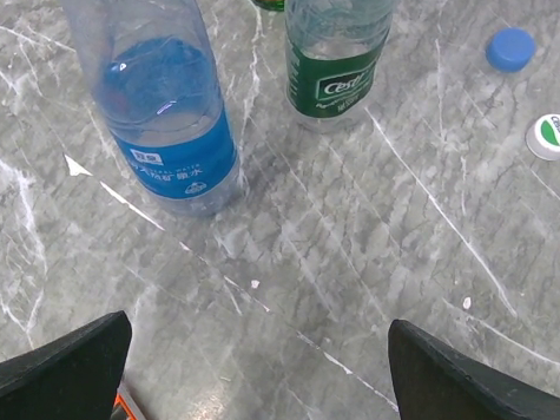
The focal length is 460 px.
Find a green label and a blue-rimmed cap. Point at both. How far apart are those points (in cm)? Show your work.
Green label: pixel (325, 86), depth ≈ 27.8 cm
Blue-rimmed cap: pixel (511, 48), depth ≈ 34.8 cm
Difference across the image ≈ 16.0 cm
Depth difference = 34.8 - 27.8 = 7.0 cm
Straight-line distance = sqrt(difference across the image^2 + depth difference^2) = sqrt(16.0^2 + 7.0^2) = 17.5 cm
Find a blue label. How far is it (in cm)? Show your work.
Pixel: (184, 170)
Edges: (134, 172), (235, 147)
Apparent size = sqrt((235 - 134)^2 + (172 - 147)^2) = 104 px
Actual size ≈ 5.9 cm
Distance from the camera = focal length * actual size / apparent size = 460 * 5.9 / 104 = 26.1 cm
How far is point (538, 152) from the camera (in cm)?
33.3
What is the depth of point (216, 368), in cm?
29.8
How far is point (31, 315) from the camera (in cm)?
31.0
